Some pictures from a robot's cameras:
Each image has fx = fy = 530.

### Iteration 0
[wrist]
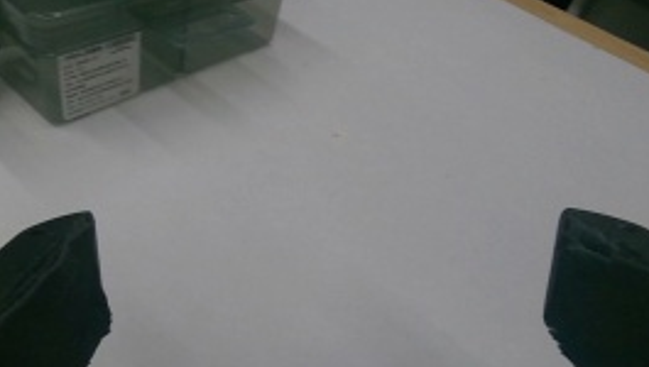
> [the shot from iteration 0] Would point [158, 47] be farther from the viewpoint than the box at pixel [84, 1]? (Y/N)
Y

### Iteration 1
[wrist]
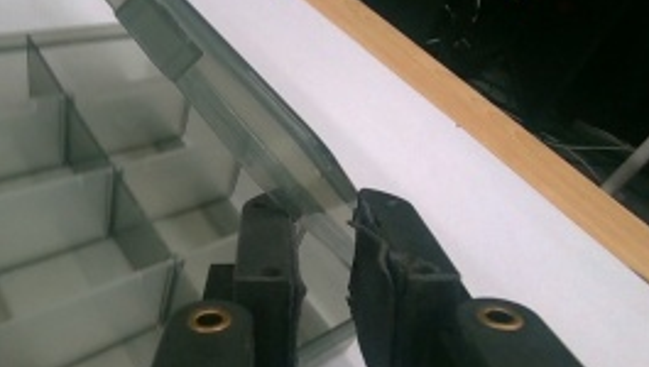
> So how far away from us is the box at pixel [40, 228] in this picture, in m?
0.194
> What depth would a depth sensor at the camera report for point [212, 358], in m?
0.060
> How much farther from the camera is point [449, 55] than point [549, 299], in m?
1.534
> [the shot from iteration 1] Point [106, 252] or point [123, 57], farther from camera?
point [123, 57]

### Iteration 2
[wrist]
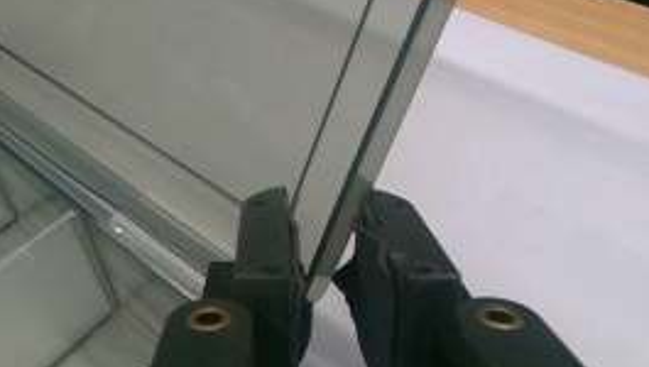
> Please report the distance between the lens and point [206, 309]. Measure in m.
0.068
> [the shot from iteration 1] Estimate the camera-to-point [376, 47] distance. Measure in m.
0.485

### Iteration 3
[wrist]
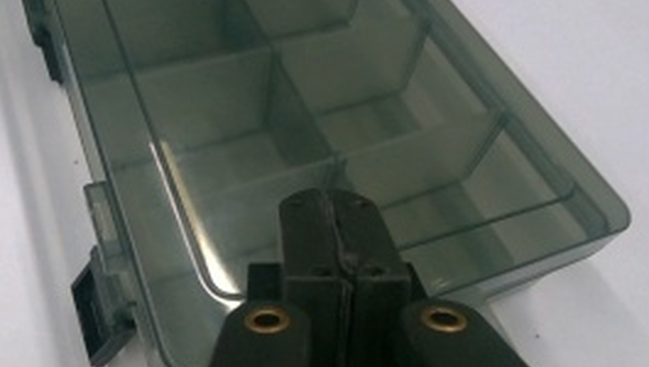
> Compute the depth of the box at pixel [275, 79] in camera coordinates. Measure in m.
0.182
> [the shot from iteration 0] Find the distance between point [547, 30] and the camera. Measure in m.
0.386

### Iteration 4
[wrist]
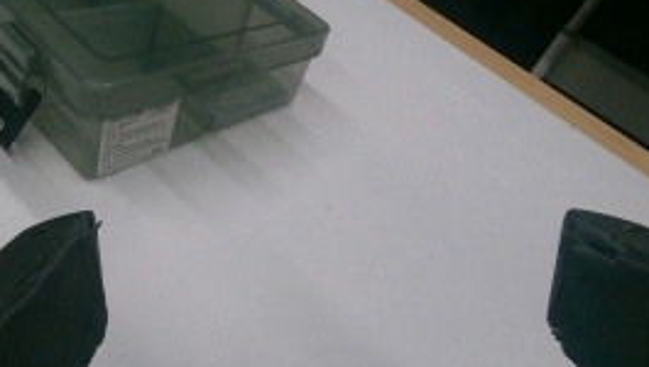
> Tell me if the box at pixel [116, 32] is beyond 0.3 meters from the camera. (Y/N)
N
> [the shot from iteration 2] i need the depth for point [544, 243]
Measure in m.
0.164

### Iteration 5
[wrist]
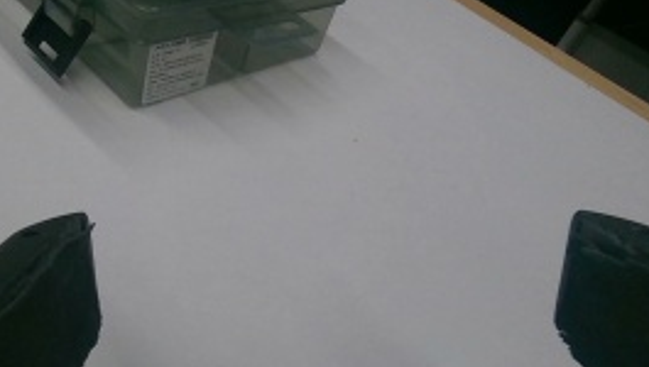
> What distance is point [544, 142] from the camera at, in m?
0.322
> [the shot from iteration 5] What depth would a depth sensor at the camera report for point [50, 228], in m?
0.083
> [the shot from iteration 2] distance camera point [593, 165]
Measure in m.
0.188
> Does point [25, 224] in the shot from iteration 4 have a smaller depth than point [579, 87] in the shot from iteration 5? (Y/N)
Y
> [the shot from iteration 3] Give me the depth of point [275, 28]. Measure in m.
0.237
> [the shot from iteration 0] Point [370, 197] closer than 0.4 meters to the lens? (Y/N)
Y
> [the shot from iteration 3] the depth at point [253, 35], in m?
0.192
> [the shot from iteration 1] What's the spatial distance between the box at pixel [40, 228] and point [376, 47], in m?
0.357
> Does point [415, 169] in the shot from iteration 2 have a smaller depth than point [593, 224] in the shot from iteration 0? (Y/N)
N
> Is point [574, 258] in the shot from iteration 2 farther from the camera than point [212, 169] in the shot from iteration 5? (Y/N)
N
